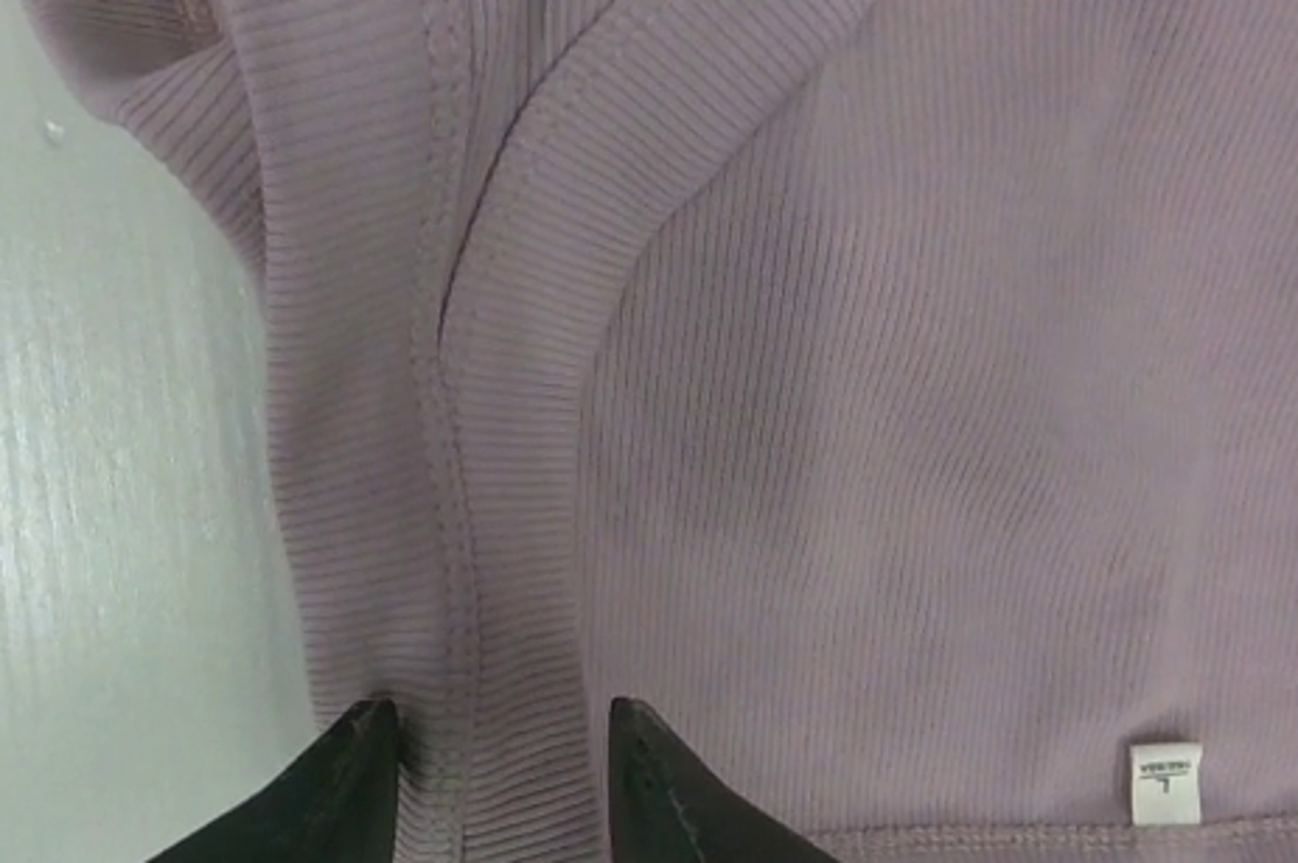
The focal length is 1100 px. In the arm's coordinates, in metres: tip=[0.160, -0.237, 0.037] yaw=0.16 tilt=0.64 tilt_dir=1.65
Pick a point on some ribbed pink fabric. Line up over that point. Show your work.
Ribbed pink fabric: pixel (822, 329)
Spot straight below the gripper: (497, 726)
Error right in the picture ≈ 0.048 m
Error up in the picture ≈ 0.053 m
Picture right, in the arm's axes = (cos(yaw), sin(yaw)) = (cos(0.16), sin(0.16)) = (0.987, 0.159)
Picture up, in the arm's axes = (-sin(yaw), cos(yaw)) = (-0.159, 0.987)
Move = error right × picture right + error up × picture up = 0.048 × (0.987, 0.159) + 0.053 × (-0.159, 0.987) = (0.039, 0.060) m
Target = tip + move = (0.160, -0.237) + (0.039, 0.060) = (0.199, -0.177) m
Length of the move = √(0.039² + 0.060²) = 0.072 m
Lined up before moving (within 0.02 m)? 0.072 ≥ 0.02, so no
